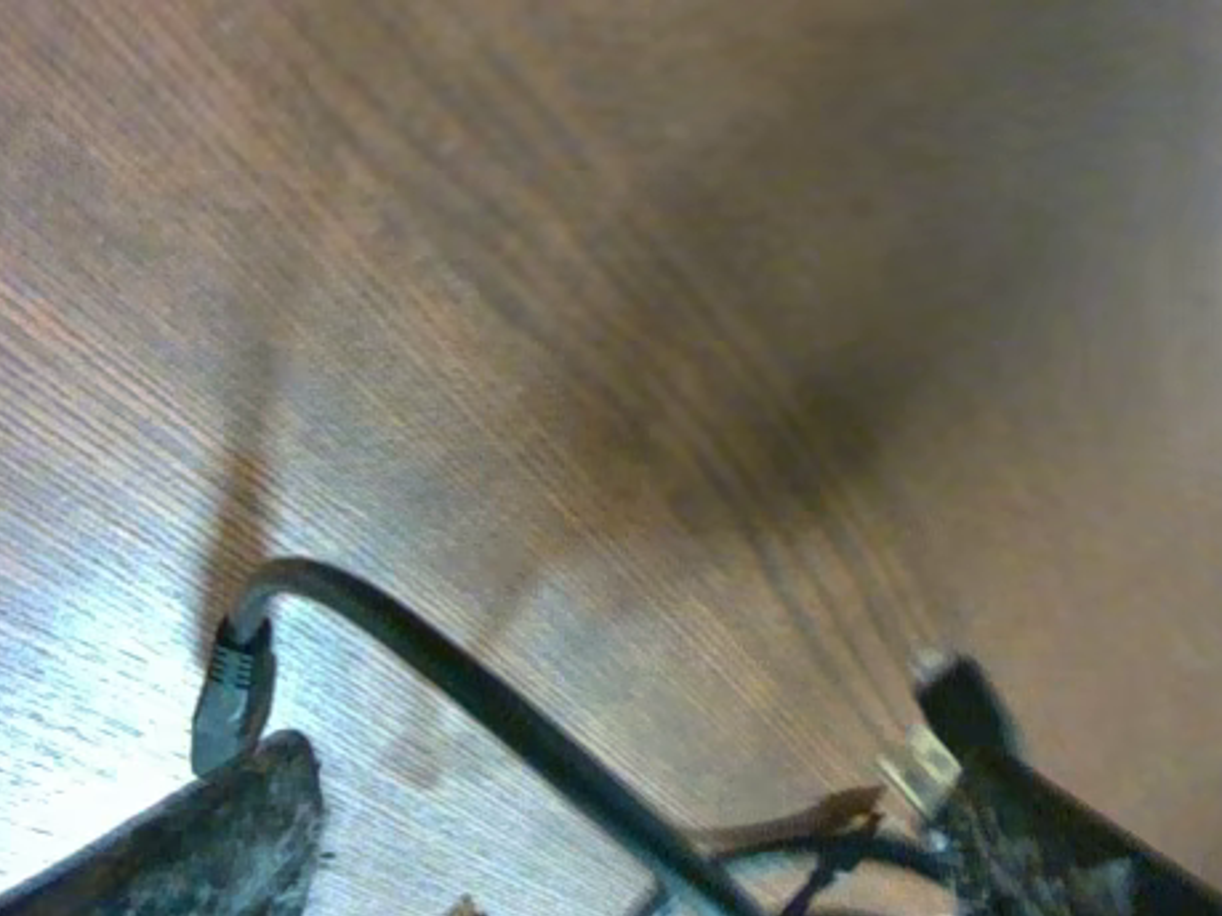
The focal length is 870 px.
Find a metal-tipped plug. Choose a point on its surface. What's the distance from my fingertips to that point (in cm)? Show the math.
Where the fingertips would meet: pixel (643, 786), depth ~ 9.5 cm
Metal-tipped plug: pixel (232, 709), depth ~ 18.7 cm
Forward = object depth - fingertip depth = 18.7 - 9.5 = 9.2 cm
Right of the fingertips ~ -9.0 cm
Down from the fingertips ~ 1.6 cm
Total distance = sqrt(forward**2 + right**2 + down**2) = sqrt(9.2**2 + (-9.0)**2 + 1.6**2) = 13.0 cm
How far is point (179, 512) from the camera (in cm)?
16.5
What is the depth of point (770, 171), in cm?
17.9
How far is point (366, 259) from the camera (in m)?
0.156
